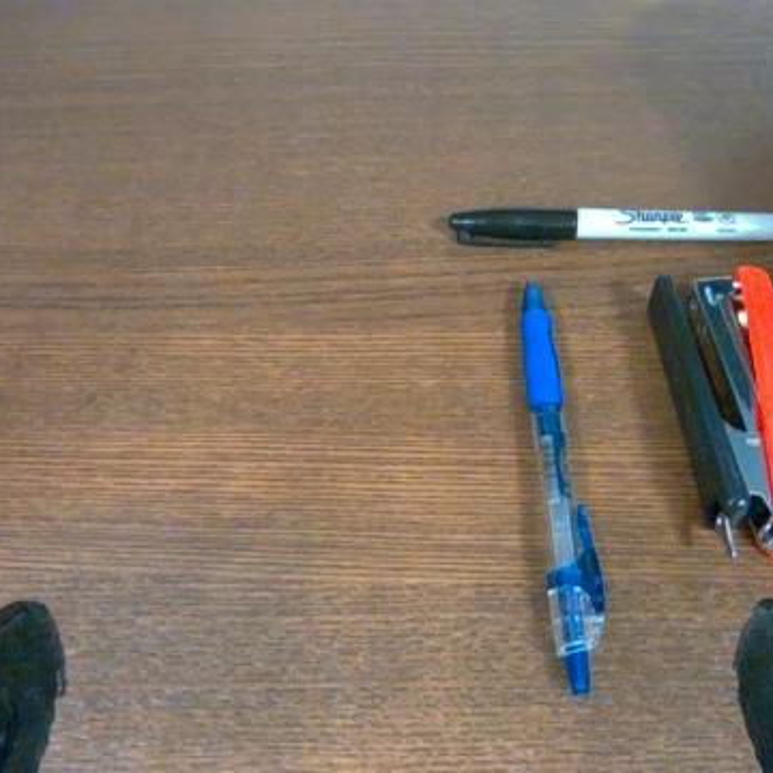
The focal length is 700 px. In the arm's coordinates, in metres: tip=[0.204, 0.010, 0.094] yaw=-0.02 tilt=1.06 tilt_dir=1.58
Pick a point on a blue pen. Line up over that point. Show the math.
Blue pen: at (574, 576)
Where the gripper would land: (422, 747)
Error right in the picture: about 0.044 m
Error up in the picture: about 0.043 m
Picture right, in the arm's axes = (cos(yaw), sin(yaw)) = (cos(-0.02), sin(-0.02)) = (1.000, -0.020)
Picture up, in the arm's axes = (-sin(yaw), cos(yaw)) = (0.020, 1.000)
Move = error right * picture right + error up * picture up = 0.044 * (1.000, -0.020) + 0.043 * (0.020, 1.000) = (0.045, 0.042) m
New position = tip + move = (0.204, 0.010) + (0.045, 0.042) = (0.249, 0.052) m
Distance to move = sqrt(0.045^2 + 0.042^2) = 0.062 m
Lined up before moving (within 0.02 m)? 0.062 >= 0.02, so no
